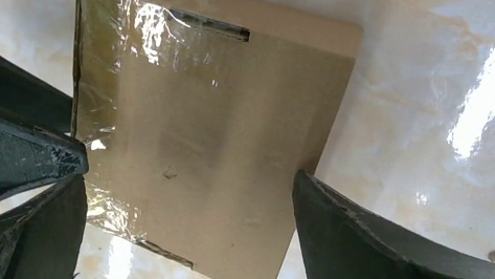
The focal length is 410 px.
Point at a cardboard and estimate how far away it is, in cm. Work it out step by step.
Pixel: (208, 88)
Endpoints: (75, 85), (315, 165)
Span in pixels = √((315 - 75)² + (165 - 85)²) = 253 px
Actual span ≈ 10.0 cm
Distance from the camera = focal length × actual span / span in pixels = 410 × 10.0 / 253 = 16.2 cm
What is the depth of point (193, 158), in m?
0.163
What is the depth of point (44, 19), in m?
0.240
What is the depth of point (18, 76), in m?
0.167
